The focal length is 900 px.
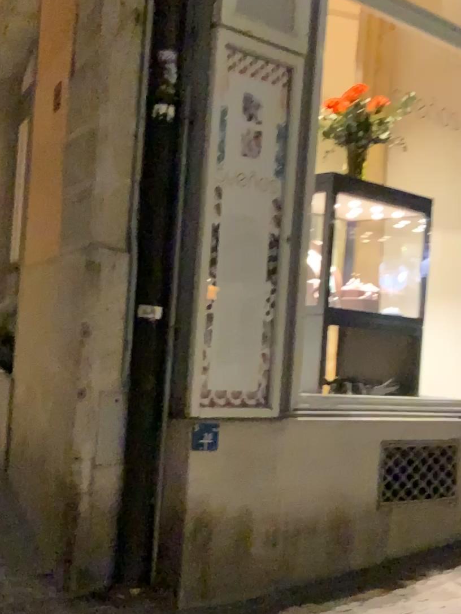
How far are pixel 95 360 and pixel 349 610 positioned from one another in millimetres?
1487

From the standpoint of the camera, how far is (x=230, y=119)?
3.87 metres

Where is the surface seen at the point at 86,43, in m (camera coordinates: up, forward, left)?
(1.17, 4.00, 0.64)

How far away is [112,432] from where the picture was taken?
3691mm

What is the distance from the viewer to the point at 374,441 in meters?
4.57

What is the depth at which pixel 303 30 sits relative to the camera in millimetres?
4045

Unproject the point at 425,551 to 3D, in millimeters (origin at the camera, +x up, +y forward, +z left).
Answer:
(-1290, 4822, -1026)

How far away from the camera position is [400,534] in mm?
4719

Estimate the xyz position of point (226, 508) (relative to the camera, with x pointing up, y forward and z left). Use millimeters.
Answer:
(-854, 3803, 17)

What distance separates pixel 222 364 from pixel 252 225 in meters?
0.62

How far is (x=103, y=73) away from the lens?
152 inches

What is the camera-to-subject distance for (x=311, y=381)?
454 cm

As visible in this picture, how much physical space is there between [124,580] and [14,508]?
104 cm

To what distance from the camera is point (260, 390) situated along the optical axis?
13.1ft

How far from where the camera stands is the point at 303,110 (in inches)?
159
